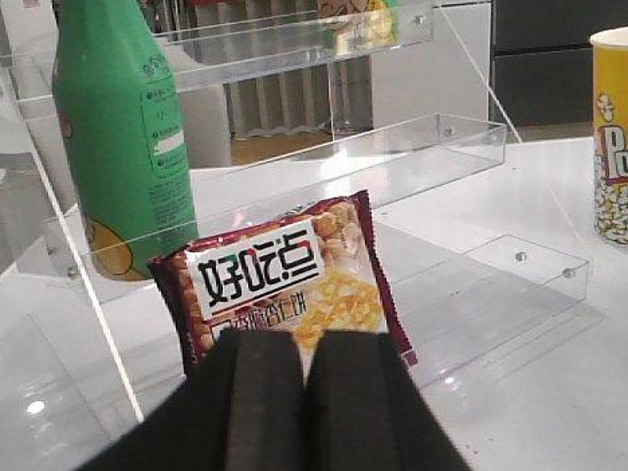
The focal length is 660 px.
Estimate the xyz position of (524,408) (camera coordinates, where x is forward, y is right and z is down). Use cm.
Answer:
(40.2, 12.7, 10.4)

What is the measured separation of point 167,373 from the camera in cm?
46.8

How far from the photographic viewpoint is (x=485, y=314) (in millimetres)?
506

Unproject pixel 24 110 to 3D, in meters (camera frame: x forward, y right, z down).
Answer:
(0.384, -0.169, -0.073)

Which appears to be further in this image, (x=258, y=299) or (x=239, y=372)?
(x=258, y=299)

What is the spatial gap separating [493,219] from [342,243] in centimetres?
33.6

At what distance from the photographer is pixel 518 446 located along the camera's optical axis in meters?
0.373

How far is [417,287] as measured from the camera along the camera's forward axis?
0.554 m

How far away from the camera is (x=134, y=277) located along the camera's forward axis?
14.79 inches

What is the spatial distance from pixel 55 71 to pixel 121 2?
0.052 m

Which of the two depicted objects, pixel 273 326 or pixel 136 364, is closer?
pixel 273 326

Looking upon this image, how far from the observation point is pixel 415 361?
426 mm

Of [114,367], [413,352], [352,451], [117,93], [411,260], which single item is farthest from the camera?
[411,260]

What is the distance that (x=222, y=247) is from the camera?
0.352 meters

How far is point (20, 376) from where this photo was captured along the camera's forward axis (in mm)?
485

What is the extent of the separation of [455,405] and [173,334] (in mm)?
227

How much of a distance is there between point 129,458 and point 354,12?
473 mm

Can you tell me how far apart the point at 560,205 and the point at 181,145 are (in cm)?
46.1

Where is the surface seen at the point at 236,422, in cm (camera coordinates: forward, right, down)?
(8.7, -1.0, 2.4)

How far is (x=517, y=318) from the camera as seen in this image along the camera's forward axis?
0.496m

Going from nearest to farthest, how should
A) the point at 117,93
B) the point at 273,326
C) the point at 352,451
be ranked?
the point at 352,451 < the point at 117,93 < the point at 273,326

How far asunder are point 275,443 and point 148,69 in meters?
0.296
